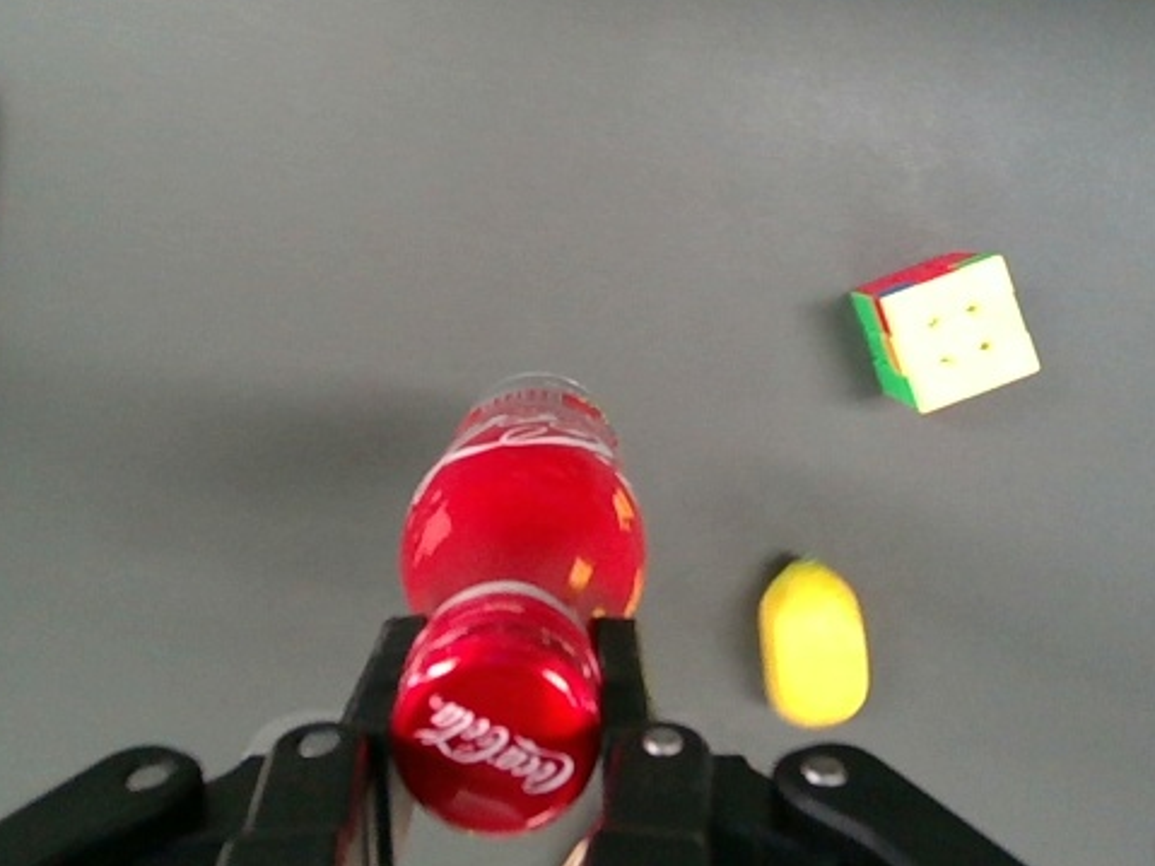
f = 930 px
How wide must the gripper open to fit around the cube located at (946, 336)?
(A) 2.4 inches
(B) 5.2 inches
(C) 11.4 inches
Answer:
A
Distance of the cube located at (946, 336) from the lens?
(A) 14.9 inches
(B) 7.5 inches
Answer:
A
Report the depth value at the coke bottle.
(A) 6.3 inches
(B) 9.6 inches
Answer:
A
